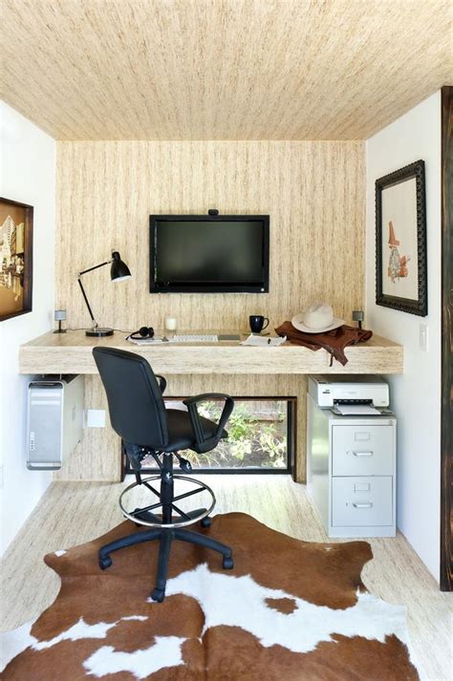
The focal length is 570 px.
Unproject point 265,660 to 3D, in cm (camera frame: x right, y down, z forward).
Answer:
(15, 120, 214)

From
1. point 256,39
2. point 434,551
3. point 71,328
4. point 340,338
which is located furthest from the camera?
point 71,328

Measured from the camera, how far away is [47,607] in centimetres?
248

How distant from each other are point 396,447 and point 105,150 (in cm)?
269

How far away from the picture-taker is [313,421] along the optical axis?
3.71m

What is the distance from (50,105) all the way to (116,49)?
3.00 feet

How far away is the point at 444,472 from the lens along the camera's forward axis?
2.71 m

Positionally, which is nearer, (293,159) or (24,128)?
(24,128)

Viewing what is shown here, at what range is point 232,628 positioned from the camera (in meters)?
2.33

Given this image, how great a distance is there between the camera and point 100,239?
3928mm

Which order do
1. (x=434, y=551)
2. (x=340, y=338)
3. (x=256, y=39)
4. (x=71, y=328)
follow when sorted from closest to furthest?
(x=256, y=39)
(x=434, y=551)
(x=340, y=338)
(x=71, y=328)

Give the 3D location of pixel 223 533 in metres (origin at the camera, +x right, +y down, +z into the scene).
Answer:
(-0.02, 1.07, 3.15)

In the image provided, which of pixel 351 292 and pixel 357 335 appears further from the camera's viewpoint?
pixel 351 292

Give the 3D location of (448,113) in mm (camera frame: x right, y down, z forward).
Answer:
(1037, -1062, 2656)

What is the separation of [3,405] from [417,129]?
2624 millimetres

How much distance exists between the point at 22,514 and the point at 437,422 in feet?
7.73

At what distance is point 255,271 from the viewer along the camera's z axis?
12.8 ft

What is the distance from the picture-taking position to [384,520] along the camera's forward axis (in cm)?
323

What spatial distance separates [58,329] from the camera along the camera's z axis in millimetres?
3818

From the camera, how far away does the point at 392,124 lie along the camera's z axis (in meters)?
3.36

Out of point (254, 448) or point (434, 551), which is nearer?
point (434, 551)

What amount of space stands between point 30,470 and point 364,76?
2.81 m

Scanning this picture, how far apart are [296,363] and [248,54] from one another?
5.49 ft
